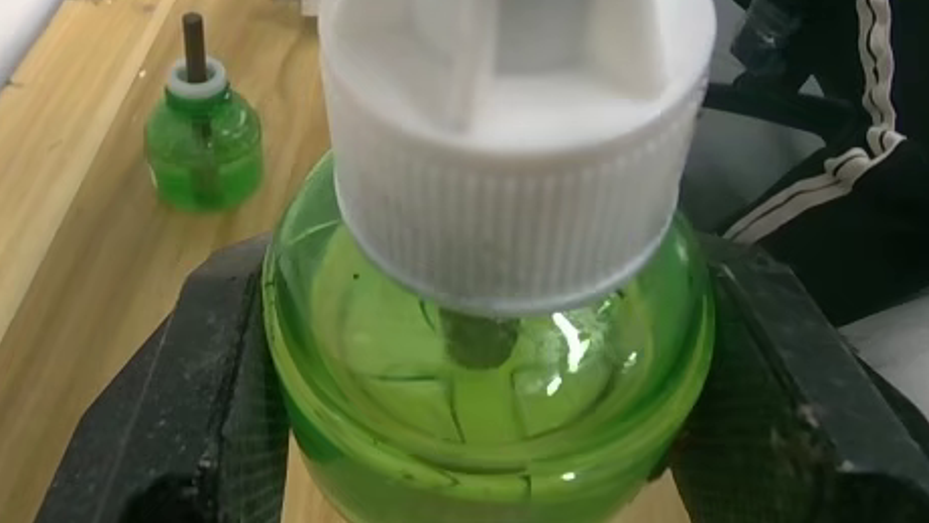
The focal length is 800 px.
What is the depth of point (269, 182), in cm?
31.6
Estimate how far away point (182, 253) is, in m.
0.291
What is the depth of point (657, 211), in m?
0.061
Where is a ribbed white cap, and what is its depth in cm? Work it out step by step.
Position in the image: (534, 130)
Edges: (322, 13), (711, 13)
Size in pixels = 711 - 322 = 389 px
Actual size: about 2.8 cm
Depth = focal length * actual size / size in pixels = 800 * 2.8 / 389 = 5.8 cm
